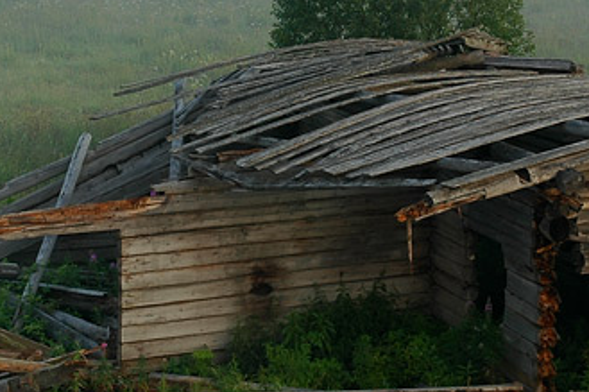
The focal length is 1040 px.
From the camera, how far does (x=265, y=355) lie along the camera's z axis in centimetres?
964

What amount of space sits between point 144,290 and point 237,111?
2.67 metres

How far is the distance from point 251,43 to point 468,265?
19404mm

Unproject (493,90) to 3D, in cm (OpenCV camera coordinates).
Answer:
(189, -102, 1023)

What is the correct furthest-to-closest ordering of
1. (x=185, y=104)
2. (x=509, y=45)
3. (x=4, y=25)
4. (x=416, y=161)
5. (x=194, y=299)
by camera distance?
(x=4, y=25), (x=509, y=45), (x=185, y=104), (x=194, y=299), (x=416, y=161)

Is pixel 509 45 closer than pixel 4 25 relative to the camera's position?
Yes

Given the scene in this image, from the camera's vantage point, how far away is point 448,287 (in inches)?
401

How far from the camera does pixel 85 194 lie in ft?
40.1

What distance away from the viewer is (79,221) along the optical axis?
8.72 meters

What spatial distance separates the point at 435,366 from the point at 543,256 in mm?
1332

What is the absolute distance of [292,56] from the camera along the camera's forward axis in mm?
13954

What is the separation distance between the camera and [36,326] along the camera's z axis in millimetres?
9892

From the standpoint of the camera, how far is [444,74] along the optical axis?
11.3 m

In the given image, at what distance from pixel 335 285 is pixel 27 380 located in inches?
127

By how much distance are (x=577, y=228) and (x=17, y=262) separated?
642cm

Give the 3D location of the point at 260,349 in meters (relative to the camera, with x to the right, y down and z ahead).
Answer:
(-0.32, 1.42, 9.71)

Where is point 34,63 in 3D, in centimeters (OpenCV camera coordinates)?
(-676, -345, 2637)

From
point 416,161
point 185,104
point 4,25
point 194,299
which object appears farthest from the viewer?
point 4,25

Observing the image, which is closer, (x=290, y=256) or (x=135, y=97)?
(x=290, y=256)

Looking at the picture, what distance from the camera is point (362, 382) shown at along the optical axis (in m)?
9.13

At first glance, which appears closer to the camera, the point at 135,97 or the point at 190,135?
the point at 190,135

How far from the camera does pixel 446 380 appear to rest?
910cm

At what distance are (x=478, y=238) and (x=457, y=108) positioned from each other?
2.83 metres
